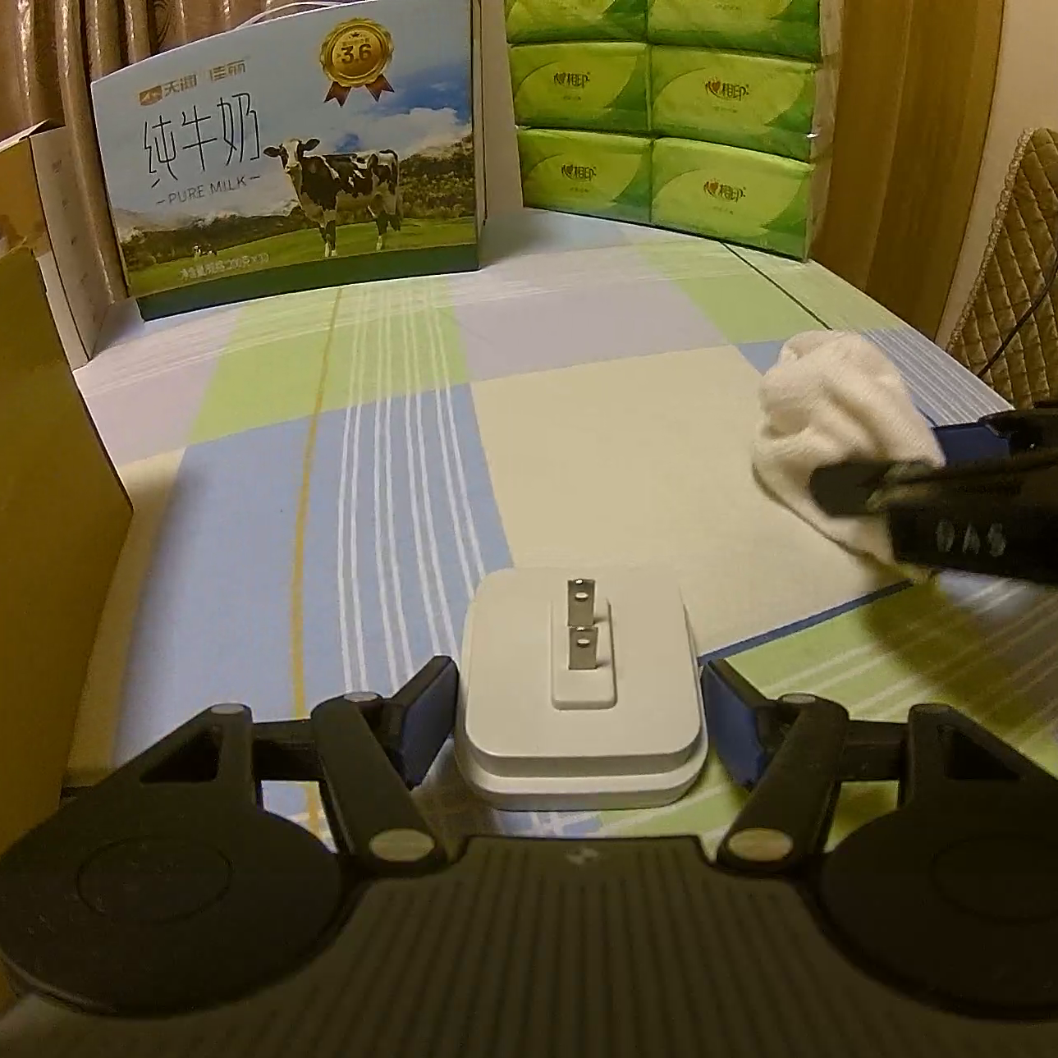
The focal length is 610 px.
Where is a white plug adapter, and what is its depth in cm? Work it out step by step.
Location: (580, 698)
Edges: (461, 690), (698, 687)
Apparent size = √((698 - 461)² + (690 - 687)²) = 237 px
True size ≈ 5.5 cm
Depth = focal length · true size / apparent size = 610 · 5.5 / 237 = 14.2 cm
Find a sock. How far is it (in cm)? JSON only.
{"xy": [837, 411], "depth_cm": 19.7}
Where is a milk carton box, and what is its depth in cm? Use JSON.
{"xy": [295, 157], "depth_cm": 31.5}
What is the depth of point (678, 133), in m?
0.41
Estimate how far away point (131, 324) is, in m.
0.36
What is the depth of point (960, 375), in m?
0.32
